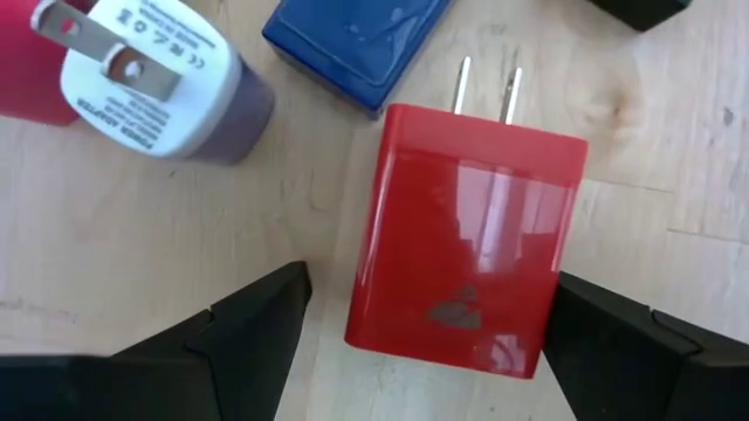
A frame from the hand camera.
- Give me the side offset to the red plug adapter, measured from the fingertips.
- 1.0 cm right, approximately.
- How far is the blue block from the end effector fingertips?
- 6.4 cm, roughly.
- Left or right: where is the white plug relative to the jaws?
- Left, no doubt.
